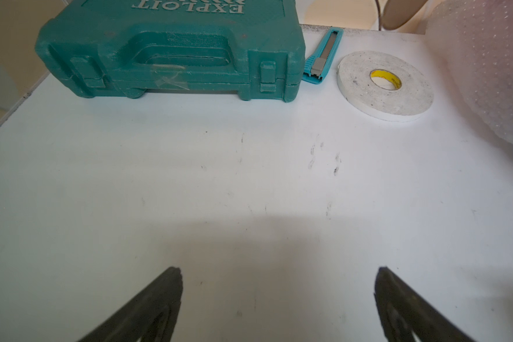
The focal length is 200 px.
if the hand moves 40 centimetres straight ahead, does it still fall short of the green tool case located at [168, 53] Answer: No.
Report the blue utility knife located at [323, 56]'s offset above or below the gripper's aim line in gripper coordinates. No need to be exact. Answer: 9 centimetres up.
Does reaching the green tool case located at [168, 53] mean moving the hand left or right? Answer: Left.
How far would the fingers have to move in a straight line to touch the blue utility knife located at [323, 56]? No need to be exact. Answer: About 27 centimetres.
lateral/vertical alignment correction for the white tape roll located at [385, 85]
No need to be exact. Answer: 15 centimetres to the right, 6 centimetres up.
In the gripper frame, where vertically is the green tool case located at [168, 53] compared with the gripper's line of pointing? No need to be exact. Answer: 9 centimetres up.
